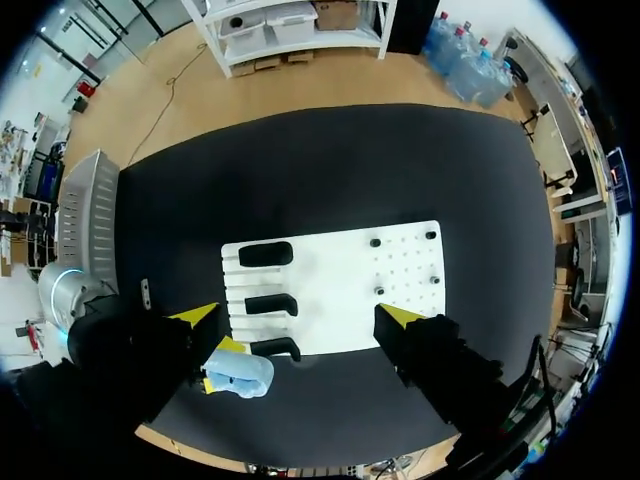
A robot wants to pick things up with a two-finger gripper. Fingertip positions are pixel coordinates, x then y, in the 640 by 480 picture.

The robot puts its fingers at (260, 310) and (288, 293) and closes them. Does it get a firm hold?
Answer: No

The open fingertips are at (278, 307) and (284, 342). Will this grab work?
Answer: No

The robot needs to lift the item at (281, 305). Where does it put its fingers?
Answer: [[272, 285], [276, 318]]

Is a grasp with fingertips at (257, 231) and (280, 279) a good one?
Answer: Yes

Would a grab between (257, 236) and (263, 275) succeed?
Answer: Yes

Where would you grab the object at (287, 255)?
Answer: [[267, 235], [271, 274]]

